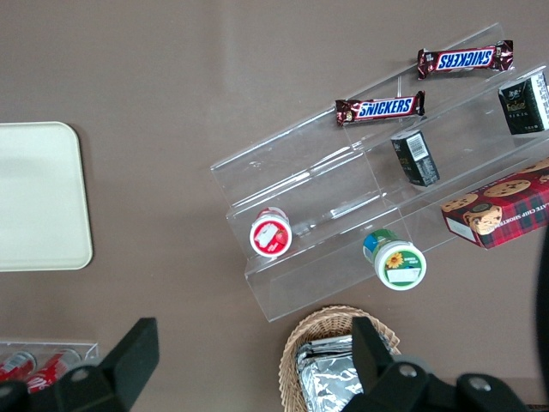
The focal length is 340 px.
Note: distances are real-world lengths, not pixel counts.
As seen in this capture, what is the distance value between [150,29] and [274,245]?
0.403 metres

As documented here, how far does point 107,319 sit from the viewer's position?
2.056 ft

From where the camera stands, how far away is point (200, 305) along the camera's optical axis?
2.028ft

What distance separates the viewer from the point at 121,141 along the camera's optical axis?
570mm

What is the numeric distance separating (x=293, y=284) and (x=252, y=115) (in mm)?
281

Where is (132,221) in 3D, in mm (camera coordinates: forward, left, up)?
(593, 256, -32)

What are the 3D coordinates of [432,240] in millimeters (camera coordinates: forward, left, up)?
(470, -210, -51)

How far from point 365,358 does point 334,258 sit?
16.85 inches

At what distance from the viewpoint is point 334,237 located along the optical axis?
0.564 m

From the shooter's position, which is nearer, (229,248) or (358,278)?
(358,278)

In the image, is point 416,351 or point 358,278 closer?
point 358,278

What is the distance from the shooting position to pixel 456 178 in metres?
0.533

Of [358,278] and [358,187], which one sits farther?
[358,187]

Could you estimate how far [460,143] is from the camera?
0.564m

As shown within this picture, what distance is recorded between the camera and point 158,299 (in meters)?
0.617

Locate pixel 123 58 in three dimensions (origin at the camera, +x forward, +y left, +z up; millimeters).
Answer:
(549, 251, 232)

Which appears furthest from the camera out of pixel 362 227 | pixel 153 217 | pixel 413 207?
pixel 153 217

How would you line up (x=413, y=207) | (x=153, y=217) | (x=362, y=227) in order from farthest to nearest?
(x=153, y=217) > (x=362, y=227) > (x=413, y=207)

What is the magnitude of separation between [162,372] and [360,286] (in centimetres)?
40.2

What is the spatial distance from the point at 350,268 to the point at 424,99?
27.5 centimetres

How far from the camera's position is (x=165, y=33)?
54.2 centimetres

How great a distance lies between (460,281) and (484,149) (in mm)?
230

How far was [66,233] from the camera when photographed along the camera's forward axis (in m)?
0.597
